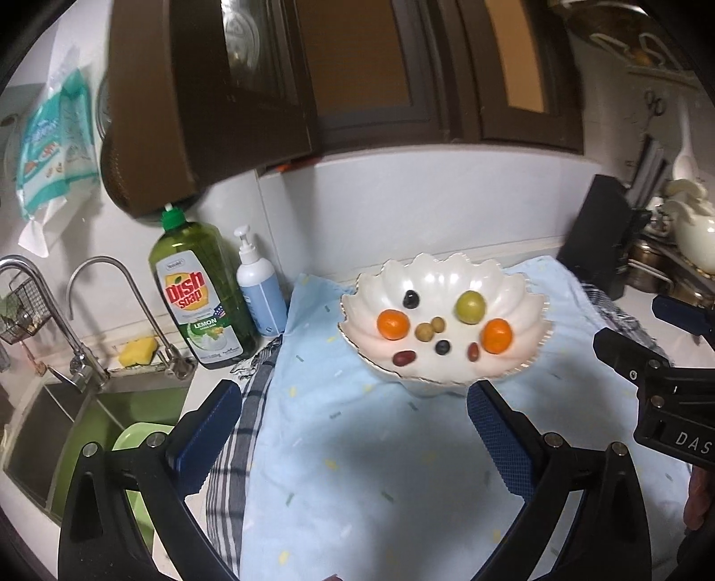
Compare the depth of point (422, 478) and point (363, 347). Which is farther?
Point (363, 347).
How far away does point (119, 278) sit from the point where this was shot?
About 15.5 inches.
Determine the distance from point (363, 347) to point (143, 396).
About 17.4 inches.
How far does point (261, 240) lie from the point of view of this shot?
About 16.3 inches.
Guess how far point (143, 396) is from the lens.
About 15.6 inches.
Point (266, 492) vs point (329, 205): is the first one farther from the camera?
No.
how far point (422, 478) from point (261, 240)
About 15.5 inches.
